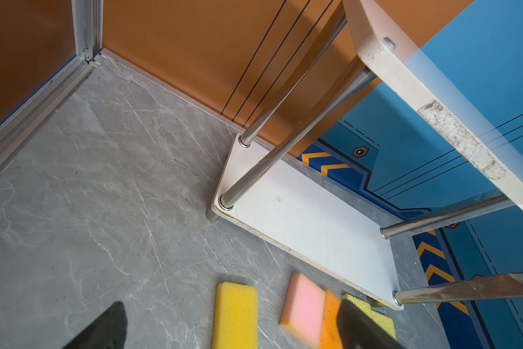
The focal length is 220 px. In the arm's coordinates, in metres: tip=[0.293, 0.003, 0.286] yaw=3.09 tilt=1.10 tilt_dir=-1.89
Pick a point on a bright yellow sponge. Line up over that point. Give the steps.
Bright yellow sponge: pixel (235, 324)
Going straight down, the gripper lands at: (137, 332)
Error right in the picture ≈ 0.139 m
Error up in the picture ≈ 0.009 m
Picture right, in the arm's axes = (cos(yaw), sin(yaw)) = (cos(3.09), sin(3.09)) = (-0.999, 0.052)
Picture up, in the arm's axes = (-sin(yaw), cos(yaw)) = (-0.052, -0.999)
Move = error right × picture right + error up × picture up = 0.139 × (-0.999, 0.052) + 0.009 × (-0.052, -0.999) = (-0.139, -0.002) m
Target = tip + move = (0.293, 0.003) + (-0.139, -0.002) = (0.154, 0.001) m
Distance to move = √((-0.139)² + (-0.002)²) = 0.139 m
Lined up before the move (within 0.02 m)? 0.139 ≥ 0.02, so no
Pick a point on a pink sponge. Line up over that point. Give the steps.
Pink sponge: pixel (303, 305)
Going straight down, the gripper lands at: (137, 332)
Error right in the picture ≈ 0.283 m
Error up in the picture ≈ 0.041 m
Picture right, in the arm's axes = (cos(yaw), sin(yaw)) = (cos(3.09), sin(3.09)) = (-0.999, 0.052)
Picture up, in the arm's axes = (-sin(yaw), cos(yaw)) = (-0.052, -0.999)
Move = error right × picture right + error up × picture up = 0.283 × (-0.999, 0.052) + 0.041 × (-0.052, -0.999) = (-0.285, -0.026) m
Target = tip + move = (0.293, 0.003) + (-0.285, -0.026) = (0.008, -0.023) m
Distance to move = √((-0.285)² + (-0.026)²) = 0.286 m
Lined up before the move (within 0.02 m)? 0.286 ≥ 0.02, so no
